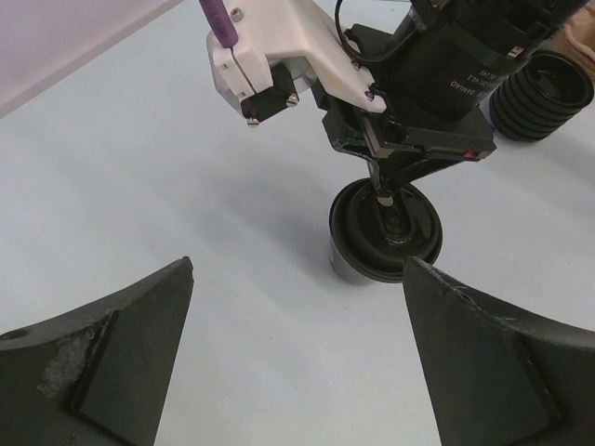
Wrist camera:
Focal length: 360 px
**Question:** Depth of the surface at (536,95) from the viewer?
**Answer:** 0.406 m

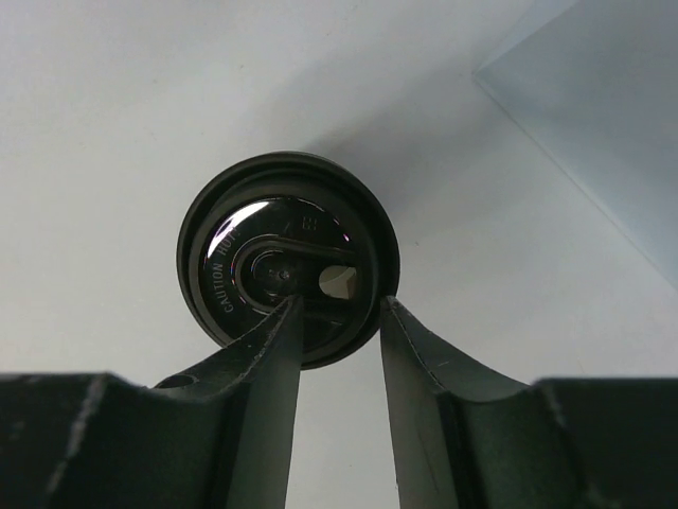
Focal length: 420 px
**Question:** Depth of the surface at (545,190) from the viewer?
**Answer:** 0.249 m

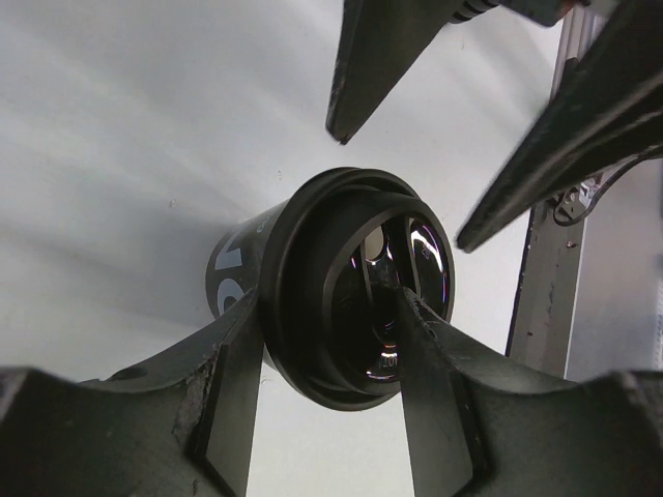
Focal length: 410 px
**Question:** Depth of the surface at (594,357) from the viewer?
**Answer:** 0.512 m

